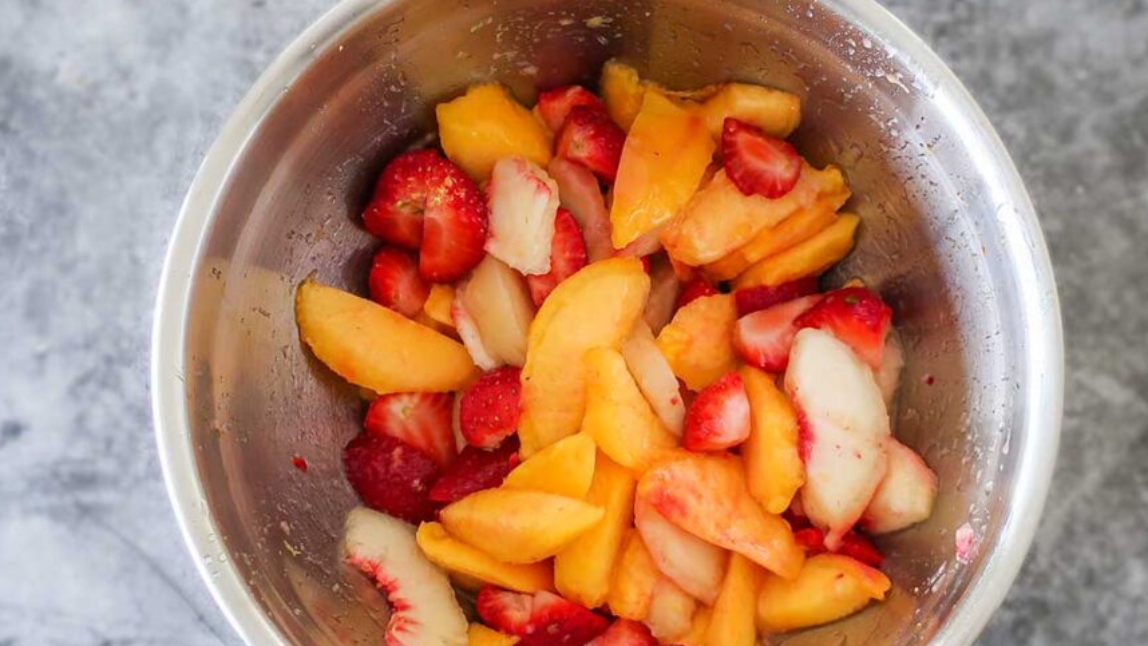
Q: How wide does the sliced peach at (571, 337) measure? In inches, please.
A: 1.0 inches
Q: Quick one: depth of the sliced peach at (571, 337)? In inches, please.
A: 20.7 inches
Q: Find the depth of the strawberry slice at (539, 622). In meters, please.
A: 0.538 meters
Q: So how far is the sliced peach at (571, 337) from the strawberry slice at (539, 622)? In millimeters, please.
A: 83 millimeters
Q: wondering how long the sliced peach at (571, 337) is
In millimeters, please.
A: 62 millimeters
